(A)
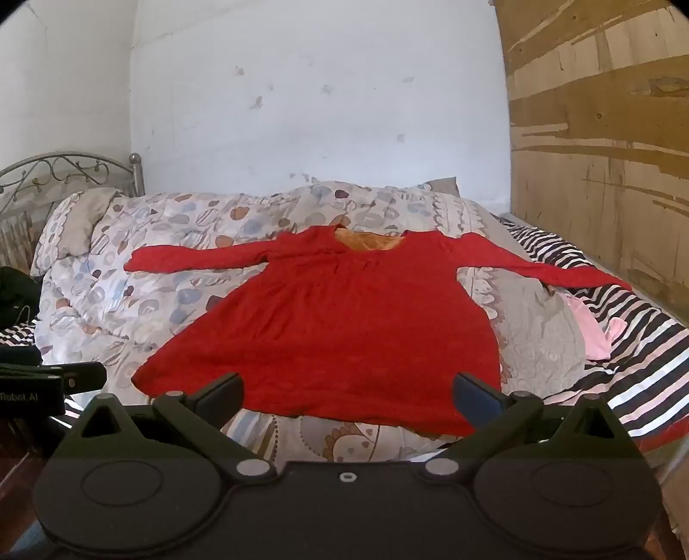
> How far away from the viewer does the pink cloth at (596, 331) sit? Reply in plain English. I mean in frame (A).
It's about 365 millimetres away.
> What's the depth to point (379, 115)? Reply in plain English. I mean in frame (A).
Looks like 1501 millimetres.
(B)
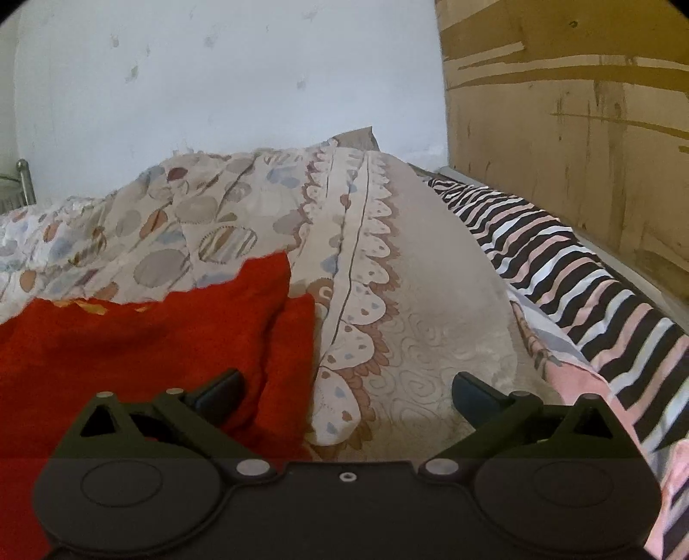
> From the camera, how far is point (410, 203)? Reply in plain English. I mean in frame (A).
I'd estimate 902 millimetres.
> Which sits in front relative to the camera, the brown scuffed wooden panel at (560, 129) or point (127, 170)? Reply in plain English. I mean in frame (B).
The brown scuffed wooden panel at (560, 129) is closest.
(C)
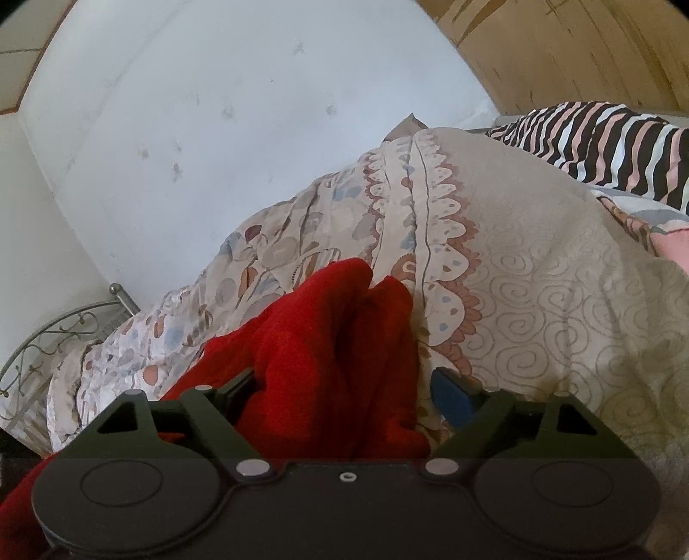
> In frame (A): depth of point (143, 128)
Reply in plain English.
I'd say 1617 millimetres.
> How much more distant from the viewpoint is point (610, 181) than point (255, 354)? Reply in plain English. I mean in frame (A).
My estimate is 335 millimetres.
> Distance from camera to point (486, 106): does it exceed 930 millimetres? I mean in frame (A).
Yes
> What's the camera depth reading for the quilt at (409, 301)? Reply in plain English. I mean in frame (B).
Estimated at 251 millimetres.
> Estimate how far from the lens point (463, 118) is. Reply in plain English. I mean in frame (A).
About 1445 millimetres from the camera.
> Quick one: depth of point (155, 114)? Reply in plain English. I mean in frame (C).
Looks like 1234 millimetres.
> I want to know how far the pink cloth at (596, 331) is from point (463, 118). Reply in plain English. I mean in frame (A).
1492 millimetres or so.
